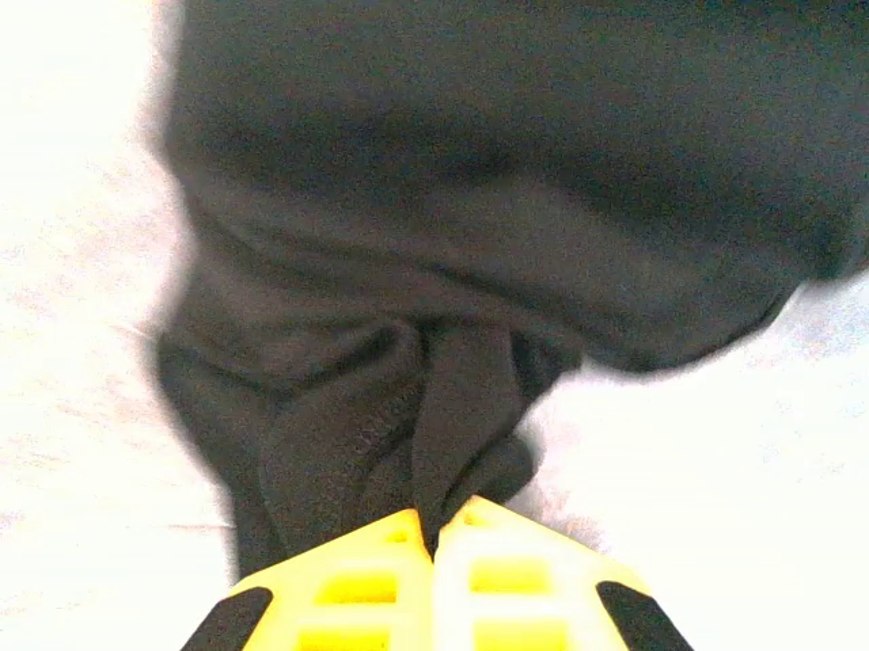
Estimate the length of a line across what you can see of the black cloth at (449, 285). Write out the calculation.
Physical span ≈ 20.6 cm
Opposite edges: (188, 285), (797, 285)
Span in the image = 797 - 188 = 609 px
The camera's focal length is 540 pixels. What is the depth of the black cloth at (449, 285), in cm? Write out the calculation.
Depth = focal length * physical span / span in the image = 540 * 20.6 / 609 = 18.3 cm
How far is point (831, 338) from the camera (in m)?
0.176
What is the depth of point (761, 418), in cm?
17.3
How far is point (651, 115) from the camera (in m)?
0.162
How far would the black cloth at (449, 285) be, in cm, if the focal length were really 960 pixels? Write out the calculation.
Depth = focal length * physical span / span in the image = 960 * 20.6 / 609 = 32.5 cm
